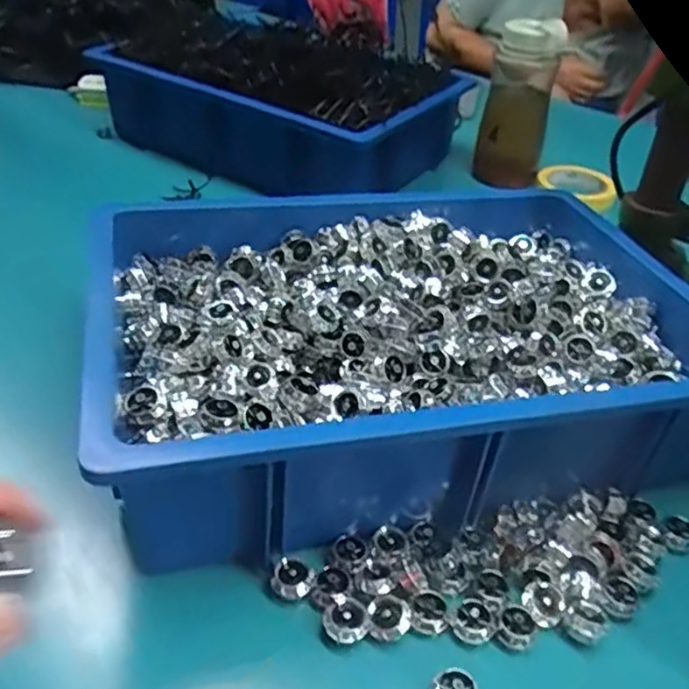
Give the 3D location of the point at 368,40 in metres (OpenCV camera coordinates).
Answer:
(0.034, -0.432, 0.963)

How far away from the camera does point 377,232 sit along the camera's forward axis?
56.4 centimetres

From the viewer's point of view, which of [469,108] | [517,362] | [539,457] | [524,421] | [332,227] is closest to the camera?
[524,421]

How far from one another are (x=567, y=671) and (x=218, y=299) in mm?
349

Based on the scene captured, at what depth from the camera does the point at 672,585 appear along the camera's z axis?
16.69 inches

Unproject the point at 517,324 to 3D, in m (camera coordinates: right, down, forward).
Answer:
(0.137, -0.016, 0.530)

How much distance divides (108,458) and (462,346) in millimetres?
279

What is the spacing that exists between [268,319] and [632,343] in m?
0.278

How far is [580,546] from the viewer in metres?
0.421

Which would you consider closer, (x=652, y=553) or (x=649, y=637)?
(x=649, y=637)

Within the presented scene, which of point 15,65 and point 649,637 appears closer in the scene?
point 649,637

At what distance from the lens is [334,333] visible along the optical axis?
519 mm

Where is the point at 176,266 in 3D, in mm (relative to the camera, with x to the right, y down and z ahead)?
(-138, -64, 559)

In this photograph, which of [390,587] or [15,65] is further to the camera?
[15,65]

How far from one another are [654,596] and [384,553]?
0.556ft

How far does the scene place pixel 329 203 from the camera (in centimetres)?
60.9

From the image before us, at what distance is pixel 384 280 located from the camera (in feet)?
1.722

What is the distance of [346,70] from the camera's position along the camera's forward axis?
38.21 inches

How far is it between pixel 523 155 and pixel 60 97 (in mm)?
753

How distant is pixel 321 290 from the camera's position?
550mm

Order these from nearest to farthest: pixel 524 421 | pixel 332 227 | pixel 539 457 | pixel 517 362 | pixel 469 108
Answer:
pixel 524 421 < pixel 539 457 < pixel 517 362 < pixel 332 227 < pixel 469 108

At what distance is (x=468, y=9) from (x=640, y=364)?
120.4 cm

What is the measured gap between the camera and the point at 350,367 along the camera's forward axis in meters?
0.499
